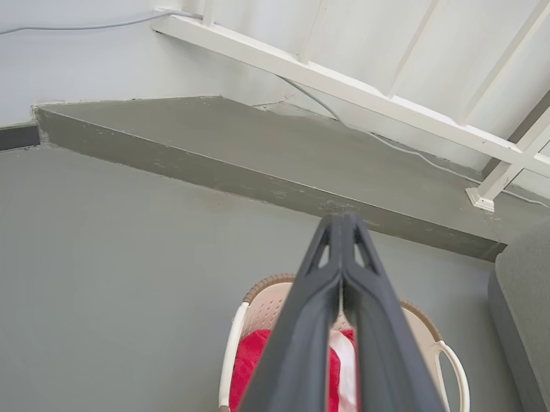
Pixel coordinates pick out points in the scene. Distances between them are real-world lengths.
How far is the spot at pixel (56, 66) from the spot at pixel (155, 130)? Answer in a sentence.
A straight line from the spot at pixel (56, 66) to the spot at pixel (155, 130) would be 176 mm long.
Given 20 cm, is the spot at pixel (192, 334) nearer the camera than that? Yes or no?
no
